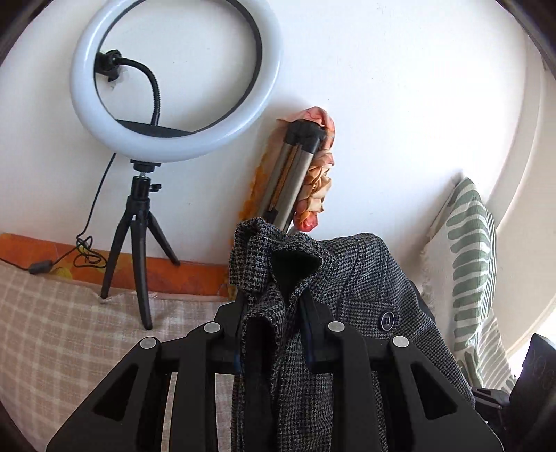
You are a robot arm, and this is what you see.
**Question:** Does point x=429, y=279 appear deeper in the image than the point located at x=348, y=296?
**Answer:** Yes

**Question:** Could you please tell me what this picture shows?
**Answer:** A black gripper is at a dark grey garment, with a ring-shaped lamp and a white wall behind it.

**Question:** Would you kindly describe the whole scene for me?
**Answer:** Black gripper fingers reach in from the bottom of the view toward a dark, speckled garment with a button. Behind it, a white ring light stands on a small black tripod on beige fabric, next to an orange-brown ledge and a white wall. A striped, pale green and white piece of fabric is on the right.

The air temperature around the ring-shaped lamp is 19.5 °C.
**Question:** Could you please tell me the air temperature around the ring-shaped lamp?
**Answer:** 19.5 °C

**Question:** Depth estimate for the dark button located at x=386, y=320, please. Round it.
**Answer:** About 13 cm

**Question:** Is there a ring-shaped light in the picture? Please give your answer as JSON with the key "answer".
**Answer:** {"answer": "yes"}

